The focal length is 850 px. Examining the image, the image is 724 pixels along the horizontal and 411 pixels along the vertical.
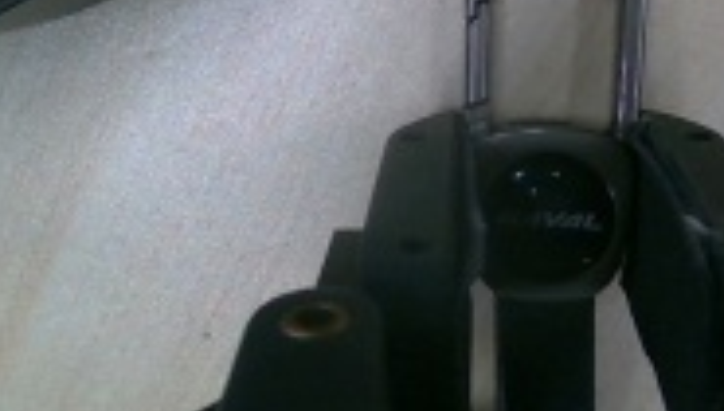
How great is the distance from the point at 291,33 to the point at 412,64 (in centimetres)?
1.6

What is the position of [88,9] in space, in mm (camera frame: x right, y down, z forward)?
(-34, -25, 109)

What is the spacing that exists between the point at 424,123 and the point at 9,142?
55 millimetres

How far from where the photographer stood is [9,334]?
0.409ft

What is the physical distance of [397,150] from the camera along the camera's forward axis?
0.290ft

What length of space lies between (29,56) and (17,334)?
3.9cm

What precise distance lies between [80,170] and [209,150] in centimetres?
1.7

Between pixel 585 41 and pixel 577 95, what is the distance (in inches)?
0.43

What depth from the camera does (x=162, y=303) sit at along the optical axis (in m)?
0.12

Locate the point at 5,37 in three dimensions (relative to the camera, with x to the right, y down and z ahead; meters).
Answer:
(-0.044, -0.022, 0.111)

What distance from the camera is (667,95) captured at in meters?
0.10

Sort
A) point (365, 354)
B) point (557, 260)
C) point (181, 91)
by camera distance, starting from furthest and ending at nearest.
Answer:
point (181, 91) → point (557, 260) → point (365, 354)

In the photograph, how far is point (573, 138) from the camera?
0.09m

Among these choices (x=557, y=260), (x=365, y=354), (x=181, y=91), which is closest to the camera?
(x=365, y=354)

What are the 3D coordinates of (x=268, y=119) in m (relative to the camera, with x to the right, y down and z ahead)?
(-0.012, -0.011, 0.110)

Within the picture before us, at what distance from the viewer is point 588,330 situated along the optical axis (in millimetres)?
91

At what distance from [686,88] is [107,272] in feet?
0.26

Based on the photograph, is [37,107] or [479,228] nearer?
[479,228]

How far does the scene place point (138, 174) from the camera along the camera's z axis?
11.4cm

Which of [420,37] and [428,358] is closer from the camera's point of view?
[428,358]

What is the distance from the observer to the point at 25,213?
0.388 ft

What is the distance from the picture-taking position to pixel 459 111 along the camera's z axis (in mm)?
101

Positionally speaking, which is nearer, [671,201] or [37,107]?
[671,201]
